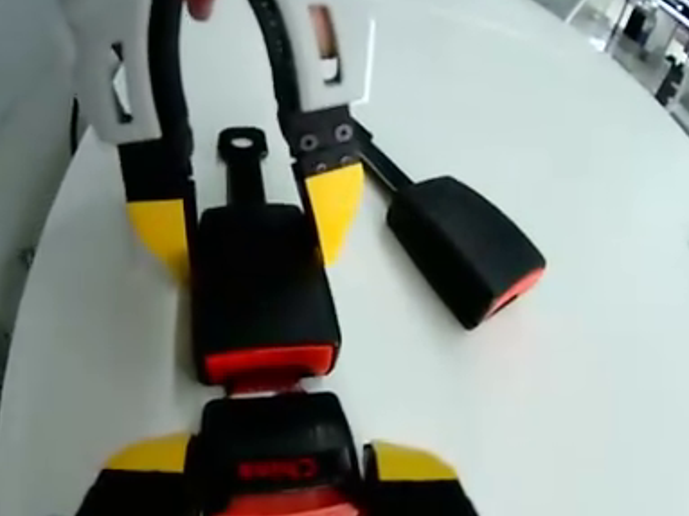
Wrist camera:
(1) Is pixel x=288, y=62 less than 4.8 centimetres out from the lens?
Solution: Nope
